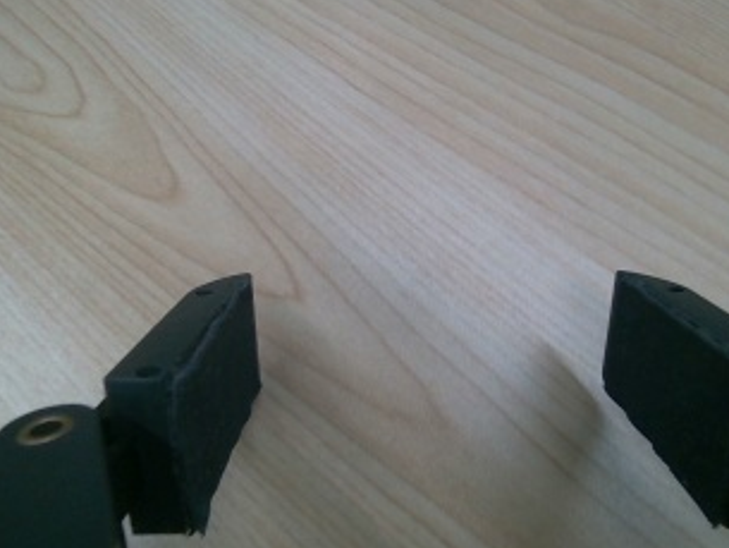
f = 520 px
So which is further, the spot at 190,503 or the spot at 99,235? the spot at 99,235
So which is further, the spot at 378,8 or the spot at 646,465? the spot at 378,8
So which is further, the spot at 488,384 or the spot at 713,336? the spot at 488,384
How far from the spot at 125,293 is the spot at 488,384? Roughly is fine. 80 mm
Camera-to-spot at 125,293 range? Roughly is fine. 114 mm
Calculate the distance from the spot at 646,465 to the spot at 190,503. Roughly is fine. 87 mm
